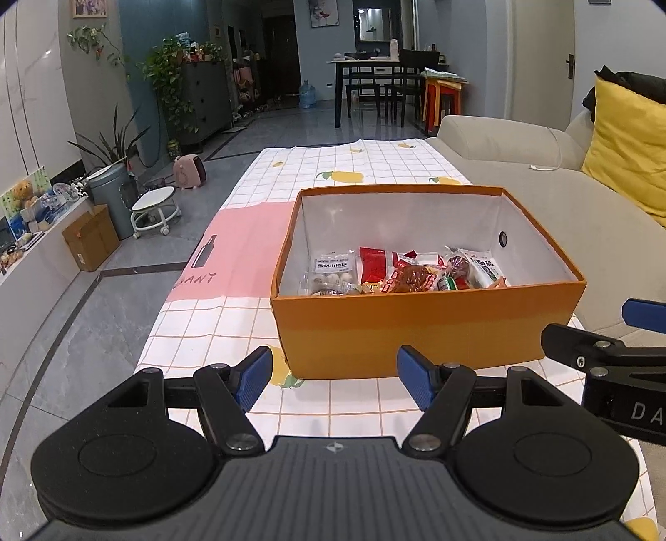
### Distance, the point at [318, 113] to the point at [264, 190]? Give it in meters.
3.652 meters

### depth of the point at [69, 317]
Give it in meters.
0.977 meters

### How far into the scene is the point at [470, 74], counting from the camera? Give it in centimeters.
210.1 centimeters

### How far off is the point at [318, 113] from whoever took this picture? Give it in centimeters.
374.7 centimeters

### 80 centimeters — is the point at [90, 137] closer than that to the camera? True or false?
false

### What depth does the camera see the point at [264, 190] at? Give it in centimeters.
69.6 centimeters

